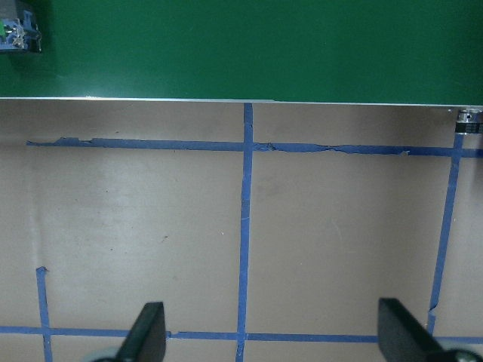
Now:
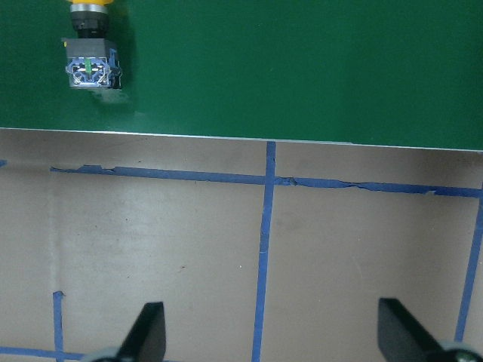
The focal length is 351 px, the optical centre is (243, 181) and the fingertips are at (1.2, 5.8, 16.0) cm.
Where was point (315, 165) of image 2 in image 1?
[292, 130]
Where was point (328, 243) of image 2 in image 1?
[308, 207]
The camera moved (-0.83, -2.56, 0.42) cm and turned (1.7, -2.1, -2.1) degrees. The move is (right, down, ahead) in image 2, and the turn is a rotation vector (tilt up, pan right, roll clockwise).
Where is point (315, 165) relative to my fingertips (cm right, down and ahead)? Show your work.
In image 1: (292, 130)
Lens distortion: small
With the camera's turn undone = (292, 130) rotated by (-1.7, 2.1, 2.1) degrees = (307, 142)
Disparity in y = 142 - 165 = -23 px
Pixels from centre = 142 - 181 = -39 px
Depth = (focal length × move down - pixels from centre × move ahead) / disparity = (351 × (-2.56) - (-39) × 0.42) / (-23) = (-898.56 - (-16.38)) / (-23) = -882.18 / (-23) = 38.4 cm
Right of the camera = (x - centre x) × depth / focal length = (315 - 243) × 38.4 / 351 = 7.9 cm
Down from the camera = (y - centre y) × depth / focal length = (165 - 181) × 38.4 / 351 = -1.8 cm
Offset = (right, down, depth) - fingertips = (7.9, -1.8, 38.4) - (1.2, 5.8, 16.0) = (6.7, -7.6, 22.4) cm
Would closing now pinch that exact spot? no
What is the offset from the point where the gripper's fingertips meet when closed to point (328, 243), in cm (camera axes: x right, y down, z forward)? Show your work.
In image 1: (308, 207)
Lens distortion: small
With the camera's turn undone = (308, 207) rotated by (-1.7, 2.1, 2.1) degrees = (320, 220)
Disparity in y = 220 - 243 = -23 px
Pixels from centre = 220 - 181 = 39 px
Depth = (focal length × move down - pixels from centre × move ahead) / disparity = (351 × (-2.56) - 39 × 0.42) / (-23) = (-898.56 - 16.38) / (-23) = -914.94 / (-23) = 39.8 cm
Right of the camera = (x - centre x) × depth / focal length = (328 - 243) × 39.8 / 351 = 9.6 cm
Down from the camera = (y - centre y) × depth / focal length = (243 - 181) × 39.8 / 351 = 7.0 cm
Offset = (right, down, depth) - fingertips = (9.6, 7.0, 39.8) - (1.2, 5.8, 16.0) = (8.4, 1.2, 23.8) cm
Would closing now pinch that exact spot? no
